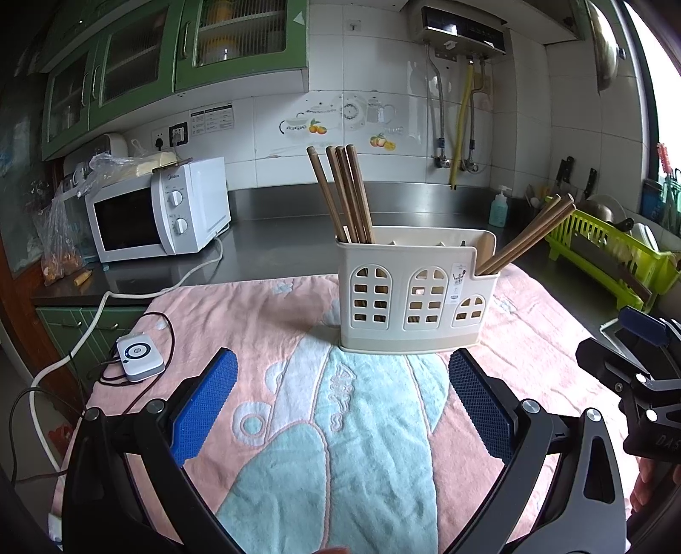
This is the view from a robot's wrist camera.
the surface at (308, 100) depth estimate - 79 cm.
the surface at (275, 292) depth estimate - 45 cm.
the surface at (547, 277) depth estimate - 51 cm.
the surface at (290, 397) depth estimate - 26 cm.
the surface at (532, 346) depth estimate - 30 cm.
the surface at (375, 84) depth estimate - 78 cm.
